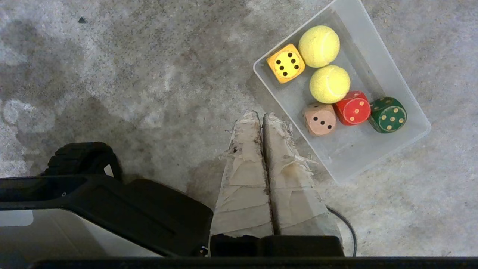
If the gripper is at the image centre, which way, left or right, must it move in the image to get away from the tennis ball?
Left
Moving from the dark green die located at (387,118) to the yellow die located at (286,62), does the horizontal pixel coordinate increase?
No
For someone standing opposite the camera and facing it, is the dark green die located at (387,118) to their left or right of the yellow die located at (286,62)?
Left
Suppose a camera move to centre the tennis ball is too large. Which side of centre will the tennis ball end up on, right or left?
Left
